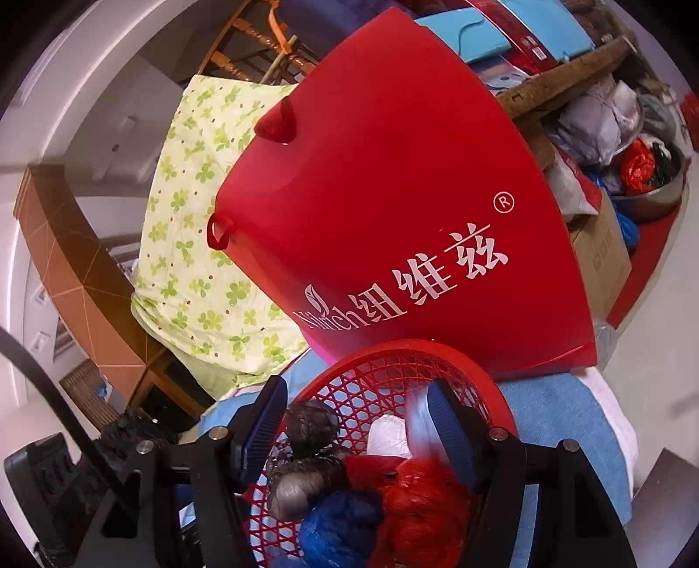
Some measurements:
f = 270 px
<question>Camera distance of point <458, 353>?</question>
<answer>17.3 cm.</answer>
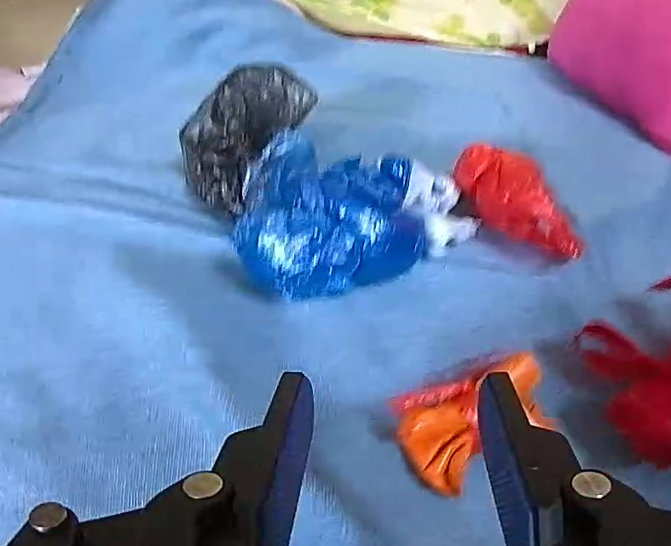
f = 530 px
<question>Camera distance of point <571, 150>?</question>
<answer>48.3 cm.</answer>
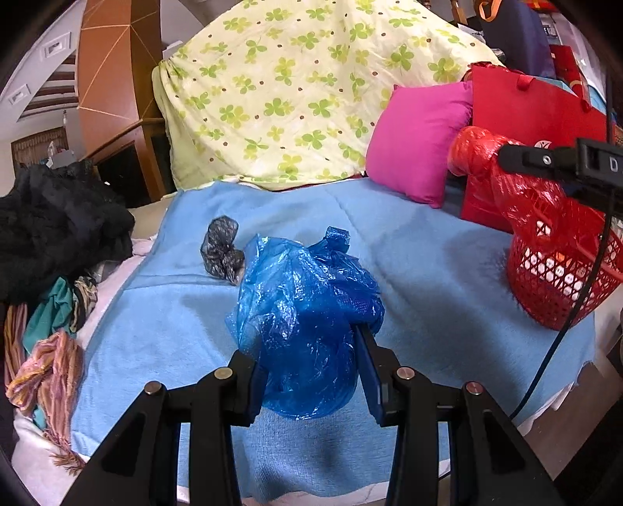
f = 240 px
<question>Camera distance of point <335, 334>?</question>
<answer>9.7 cm.</answer>
